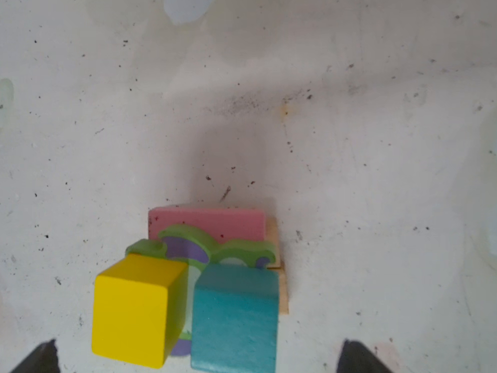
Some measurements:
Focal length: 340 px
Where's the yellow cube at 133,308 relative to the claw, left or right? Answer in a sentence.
To center on the yellow cube at 133,308, the arm must translate left.

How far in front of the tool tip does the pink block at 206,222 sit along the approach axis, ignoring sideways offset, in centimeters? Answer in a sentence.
In the pointing direction, the distance still to close between the jaws and the pink block at 206,222 is 7.8 cm.

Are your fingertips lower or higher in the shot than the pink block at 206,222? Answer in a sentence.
The fingertips are lower in the shot.

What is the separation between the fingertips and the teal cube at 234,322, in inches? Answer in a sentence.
The straight-line distance between the gripper tips and the teal cube at 234,322 is 1.1 in.

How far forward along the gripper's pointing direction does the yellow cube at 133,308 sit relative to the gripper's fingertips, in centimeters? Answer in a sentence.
For the fingertips to be even with the yellow cube at 133,308, the arm must advance 3.0 cm.

